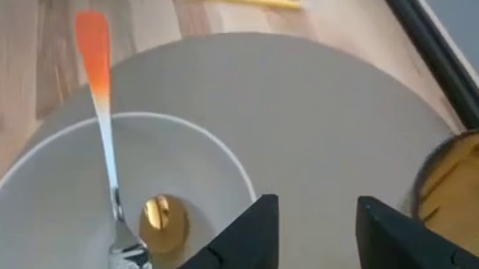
Prompt: Which side of the orange handle seen at (99, 102) is its far side from the gripper, left or right, as the camera sees it?
Response: left

Prompt: Without any mirroring error, which side of the gripper does the orange handle seen at (99, 102) show up on in the camera image, left or right?
Response: left

